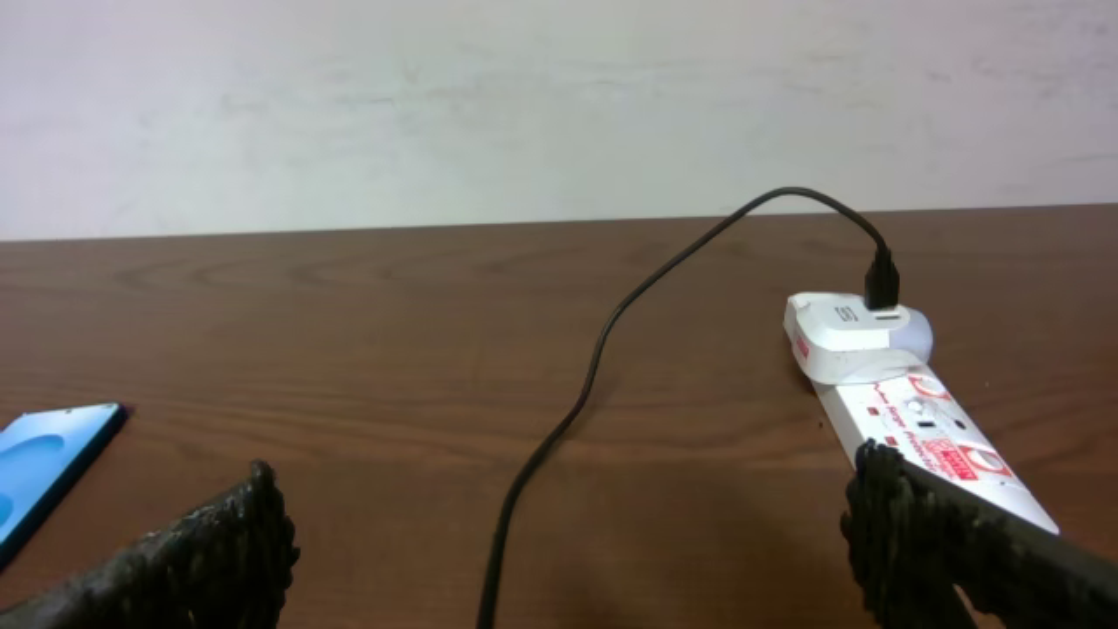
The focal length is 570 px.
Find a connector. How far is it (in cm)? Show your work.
Location: (883, 278)
Opposite edges: (882, 247), (882, 308)
Size in pixels = 308 − 247 = 61 px
True size ≈ 3.6 cm
Distance from the camera = focal length × true size ÷ size in pixels = 570 × 3.6 ÷ 61 = 33.6 cm
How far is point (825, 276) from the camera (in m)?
0.482
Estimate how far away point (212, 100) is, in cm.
59.3
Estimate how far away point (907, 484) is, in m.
0.079
